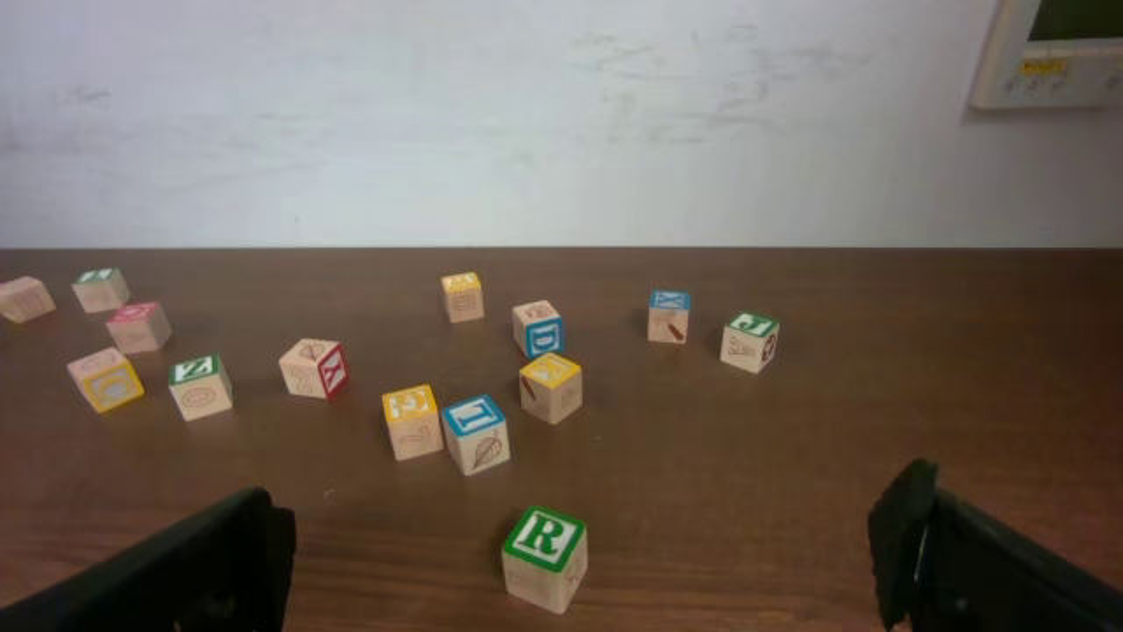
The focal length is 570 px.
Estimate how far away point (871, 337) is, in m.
0.450
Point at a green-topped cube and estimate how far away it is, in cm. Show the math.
Pixel: (548, 543)
Edges: (527, 599), (563, 515)
Apparent span = sqrt((563 - 527)**2 + (599 - 515)**2) = 91 px
True span ~ 4.0 cm
Distance = focal length * true span / apparent span = 570 * 4.0 / 91 = 25.1 cm
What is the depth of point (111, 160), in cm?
61.9
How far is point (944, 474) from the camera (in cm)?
32.3
